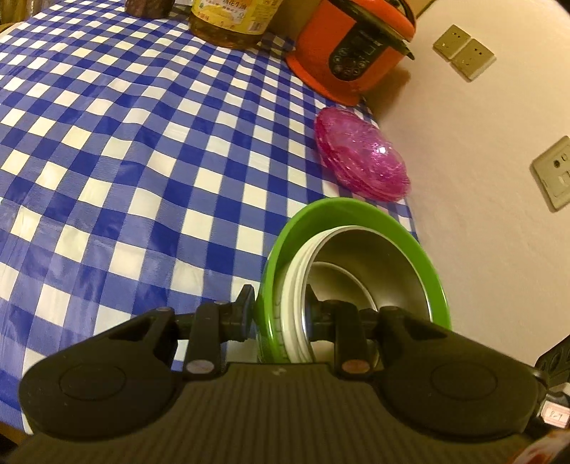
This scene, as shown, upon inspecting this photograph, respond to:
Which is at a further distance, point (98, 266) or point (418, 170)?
point (418, 170)

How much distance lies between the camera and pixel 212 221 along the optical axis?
0.255 meters

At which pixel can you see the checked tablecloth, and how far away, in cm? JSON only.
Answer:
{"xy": [142, 161], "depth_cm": 24.4}

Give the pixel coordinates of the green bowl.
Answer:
(356, 221)

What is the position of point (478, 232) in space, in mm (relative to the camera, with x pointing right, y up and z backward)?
(315, -12, -329)

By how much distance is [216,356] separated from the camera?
0.066 m

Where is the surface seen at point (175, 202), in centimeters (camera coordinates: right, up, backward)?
(-9.9, 2.2, -24.4)

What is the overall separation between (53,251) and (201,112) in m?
0.249

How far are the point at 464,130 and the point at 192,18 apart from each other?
567 mm

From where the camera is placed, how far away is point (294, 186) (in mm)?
336

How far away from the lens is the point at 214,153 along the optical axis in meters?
0.299

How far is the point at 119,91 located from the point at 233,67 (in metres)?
0.220

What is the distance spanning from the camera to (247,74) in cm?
42.1

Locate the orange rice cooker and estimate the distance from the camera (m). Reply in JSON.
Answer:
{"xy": [352, 46], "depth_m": 0.401}

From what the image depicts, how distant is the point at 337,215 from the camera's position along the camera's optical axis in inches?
6.66

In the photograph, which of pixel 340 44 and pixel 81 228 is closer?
pixel 81 228

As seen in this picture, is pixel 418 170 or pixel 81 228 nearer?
pixel 81 228

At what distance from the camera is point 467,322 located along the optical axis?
309mm

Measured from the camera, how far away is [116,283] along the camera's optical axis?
0.593 feet

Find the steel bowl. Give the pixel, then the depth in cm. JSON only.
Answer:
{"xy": [367, 264], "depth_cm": 18.1}

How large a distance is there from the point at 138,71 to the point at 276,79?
10.43 inches
